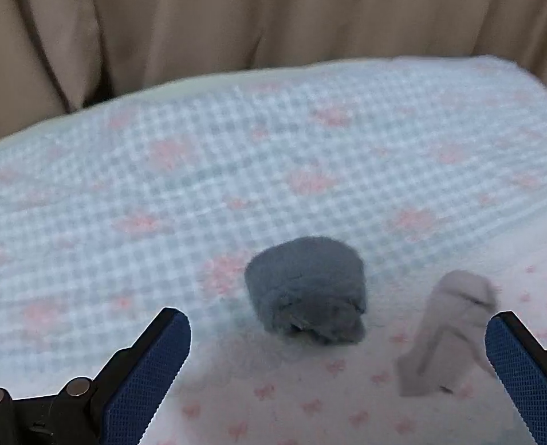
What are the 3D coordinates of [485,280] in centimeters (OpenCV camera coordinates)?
(21.0, 6.0, 30.5)

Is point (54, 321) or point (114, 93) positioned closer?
point (54, 321)

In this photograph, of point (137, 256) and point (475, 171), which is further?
point (475, 171)

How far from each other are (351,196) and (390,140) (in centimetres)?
10.2

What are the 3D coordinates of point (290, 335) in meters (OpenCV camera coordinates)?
(0.011, 0.093, 0.281)

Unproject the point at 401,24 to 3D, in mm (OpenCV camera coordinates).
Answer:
(230, -381, 567)

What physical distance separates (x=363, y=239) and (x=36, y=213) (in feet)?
1.21

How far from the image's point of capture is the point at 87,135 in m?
0.40

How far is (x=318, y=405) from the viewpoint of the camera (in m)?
0.24

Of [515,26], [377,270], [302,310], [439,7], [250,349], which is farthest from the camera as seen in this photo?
[515,26]

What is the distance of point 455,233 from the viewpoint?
343mm

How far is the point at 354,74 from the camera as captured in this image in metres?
0.45

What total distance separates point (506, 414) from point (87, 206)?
45.8 cm

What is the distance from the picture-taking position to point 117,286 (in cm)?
30.3

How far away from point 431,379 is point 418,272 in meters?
0.11

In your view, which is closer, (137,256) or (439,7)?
(137,256)

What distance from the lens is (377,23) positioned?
57.0cm

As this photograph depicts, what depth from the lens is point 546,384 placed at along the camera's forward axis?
0.192 feet

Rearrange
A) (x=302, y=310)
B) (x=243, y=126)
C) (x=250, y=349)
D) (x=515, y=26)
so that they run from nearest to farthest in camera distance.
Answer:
(x=302, y=310), (x=250, y=349), (x=243, y=126), (x=515, y=26)

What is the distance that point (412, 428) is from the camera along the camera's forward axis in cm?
22.8

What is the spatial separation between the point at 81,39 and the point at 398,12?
0.55 meters

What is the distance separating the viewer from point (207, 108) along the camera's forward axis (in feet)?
1.28

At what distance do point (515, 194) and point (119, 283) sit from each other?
468 mm
